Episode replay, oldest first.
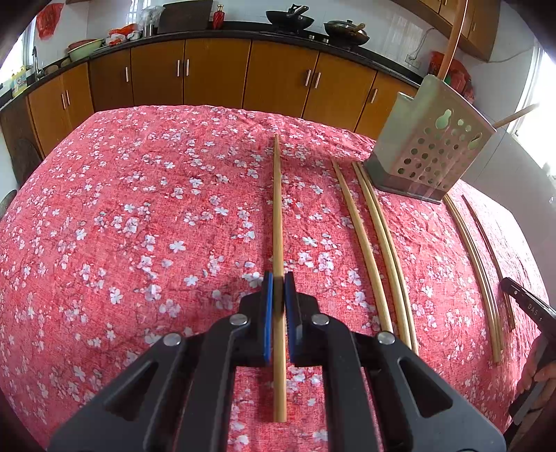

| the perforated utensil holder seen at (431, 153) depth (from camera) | 17.5 cm. |
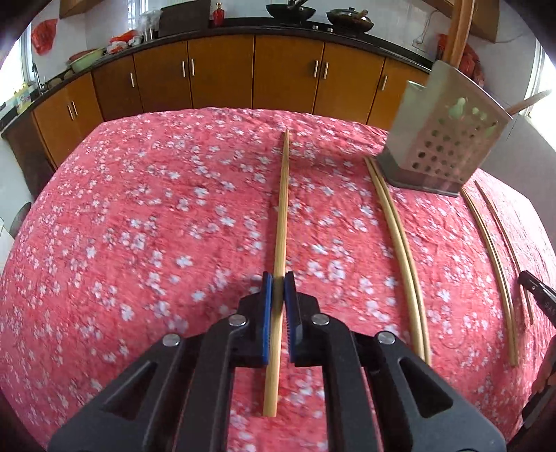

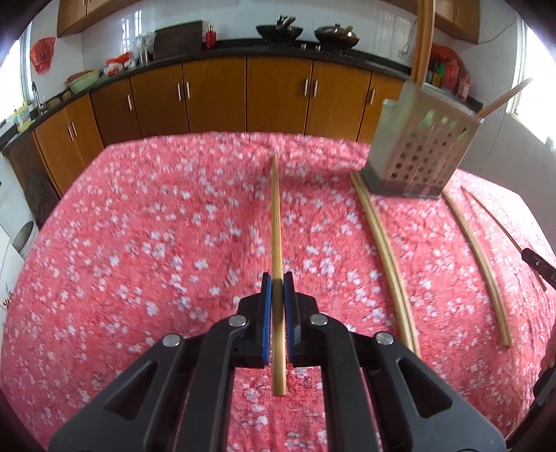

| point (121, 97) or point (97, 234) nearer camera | Point (97, 234). |
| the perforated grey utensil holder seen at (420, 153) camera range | 19.1 cm. |
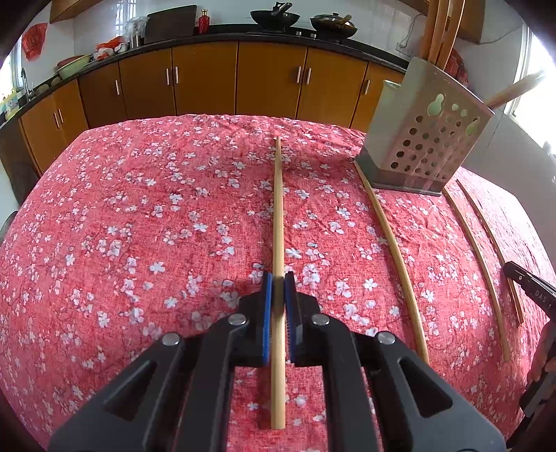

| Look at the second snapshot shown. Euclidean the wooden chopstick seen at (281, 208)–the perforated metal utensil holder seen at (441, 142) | 17.0 cm. |
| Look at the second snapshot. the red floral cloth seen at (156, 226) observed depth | 14.5 cm. |
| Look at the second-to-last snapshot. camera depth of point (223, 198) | 21.4 cm. |
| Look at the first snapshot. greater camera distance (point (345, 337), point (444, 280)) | Point (444, 280). |
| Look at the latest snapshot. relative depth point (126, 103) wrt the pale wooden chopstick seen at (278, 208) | 77.2 cm. |
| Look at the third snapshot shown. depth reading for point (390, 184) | 22.9 cm. |
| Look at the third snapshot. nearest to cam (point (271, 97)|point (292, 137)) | Point (292, 137). |
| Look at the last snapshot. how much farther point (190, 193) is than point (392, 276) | 2.8 cm. |
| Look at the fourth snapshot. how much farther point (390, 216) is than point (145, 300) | 7.3 cm. |
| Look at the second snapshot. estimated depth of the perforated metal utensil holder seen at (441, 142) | 14.9 cm. |
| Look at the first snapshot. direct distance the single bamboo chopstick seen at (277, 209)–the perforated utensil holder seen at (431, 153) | 17.7 cm. |
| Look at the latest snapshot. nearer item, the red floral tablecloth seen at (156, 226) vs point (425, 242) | The red floral tablecloth seen at (156, 226). |
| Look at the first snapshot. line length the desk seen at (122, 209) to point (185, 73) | 122.7 cm. |
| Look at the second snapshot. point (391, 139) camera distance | 19.4 cm. |
